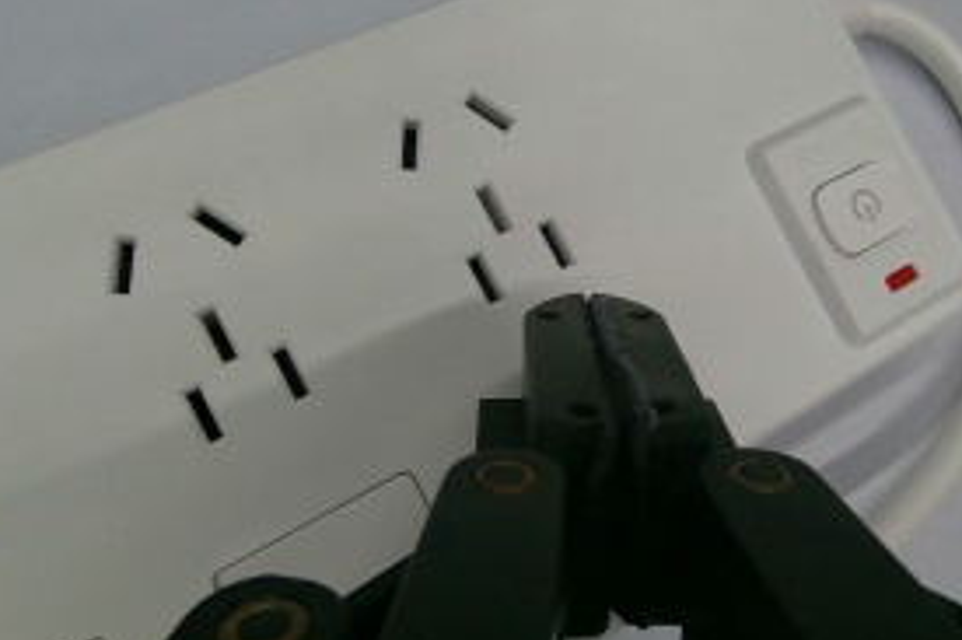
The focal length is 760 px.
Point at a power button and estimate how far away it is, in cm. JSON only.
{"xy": [862, 204], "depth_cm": 12.9}
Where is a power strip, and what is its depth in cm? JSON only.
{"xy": [155, 347], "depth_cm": 10.4}
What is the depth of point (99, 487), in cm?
9.9
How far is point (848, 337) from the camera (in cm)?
12.7
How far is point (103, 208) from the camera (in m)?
0.105
